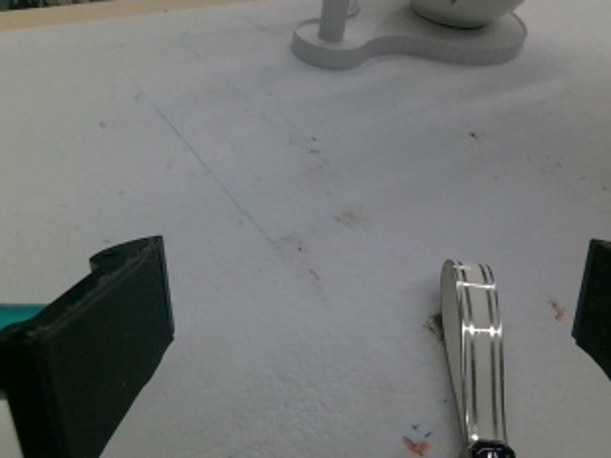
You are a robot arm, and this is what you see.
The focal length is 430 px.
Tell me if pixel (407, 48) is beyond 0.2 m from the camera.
Yes
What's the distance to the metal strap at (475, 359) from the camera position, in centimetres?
15.5 cm
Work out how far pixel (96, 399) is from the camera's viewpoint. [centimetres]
6.7 cm
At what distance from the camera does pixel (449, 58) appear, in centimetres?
36.0 cm
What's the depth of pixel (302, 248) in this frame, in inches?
8.0 in
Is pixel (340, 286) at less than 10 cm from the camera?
No
